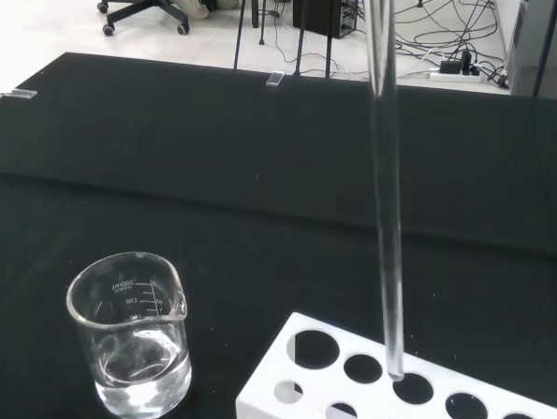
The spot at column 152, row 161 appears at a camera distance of 26.0 in.
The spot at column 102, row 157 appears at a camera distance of 26.3 in.
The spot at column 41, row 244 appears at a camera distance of 21.5 in.
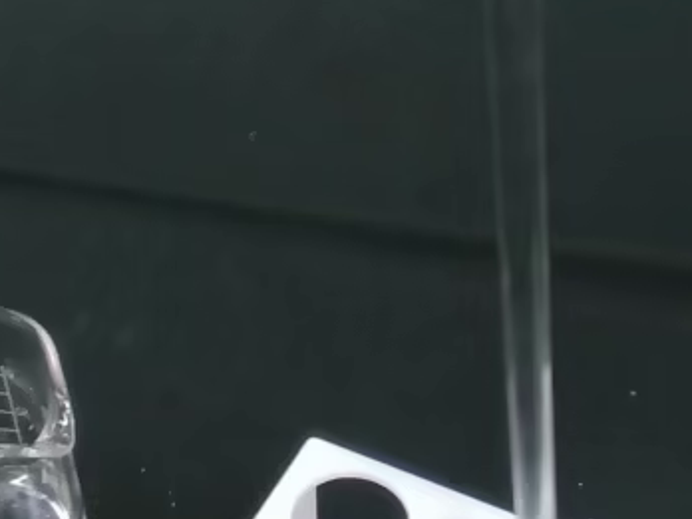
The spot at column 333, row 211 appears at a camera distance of 22.4 in.
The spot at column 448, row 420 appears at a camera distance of 18.5 in.
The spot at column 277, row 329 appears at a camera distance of 20.0 in.
